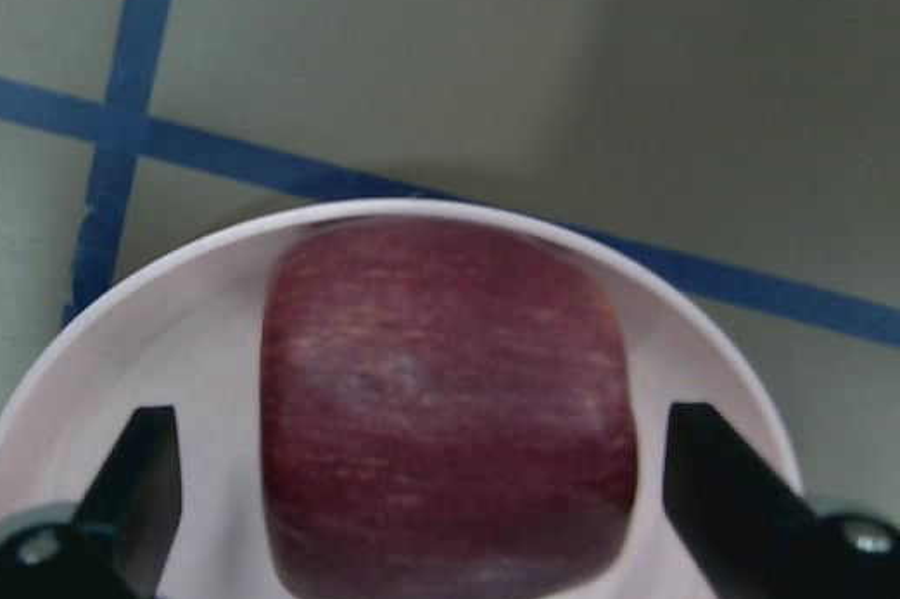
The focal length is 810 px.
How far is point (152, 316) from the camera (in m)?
0.18
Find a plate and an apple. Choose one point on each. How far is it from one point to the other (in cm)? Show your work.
Plate: at (171, 339), depth ≈ 19.0 cm
Apple: at (448, 425), depth ≈ 12.3 cm
Gap across the image ≈ 5.8 cm
Depth gap = 19.0 − 12.3 = 6.7 cm
Distance = √(gap across the image² + depth gap²) = √(5.8² + 6.7²) = 8.9 cm
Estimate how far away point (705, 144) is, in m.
0.19
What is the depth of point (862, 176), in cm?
19.3
